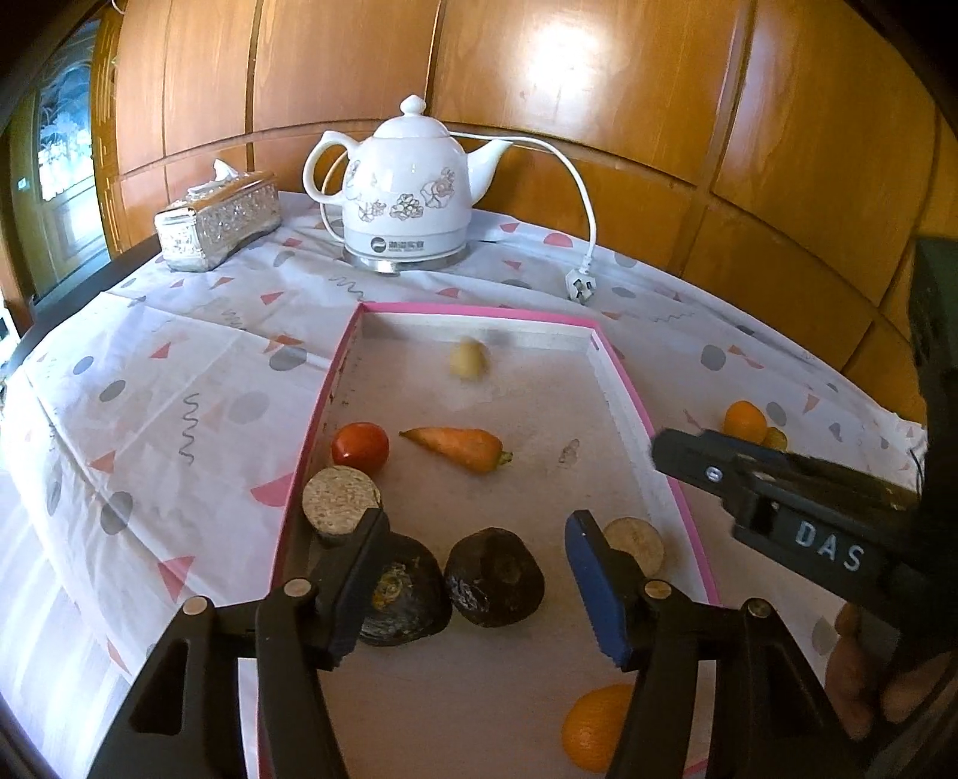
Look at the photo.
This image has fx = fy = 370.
Trimming one side off the image so that the silver tissue box @ (218, 218) stays in, which side goes, the left or right? -> right
If the tomato @ (361, 447) were shoved straight toward the orange fruit @ (745, 420), which way would it slide in the camera's view, right or left? -> right
For which would a laser rangefinder at the camera measure a longer light flight time: the white electric kettle or the tomato @ (361, 447)? -> the white electric kettle
Counting pixel rows from the top of the image, which of the small yellow fruit @ (466, 360) or the white electric kettle has the higher row index? -> the small yellow fruit
In the picture, is moving to the silver tissue box @ (218, 218) from the centre a move away from or towards the right edge? -> away from
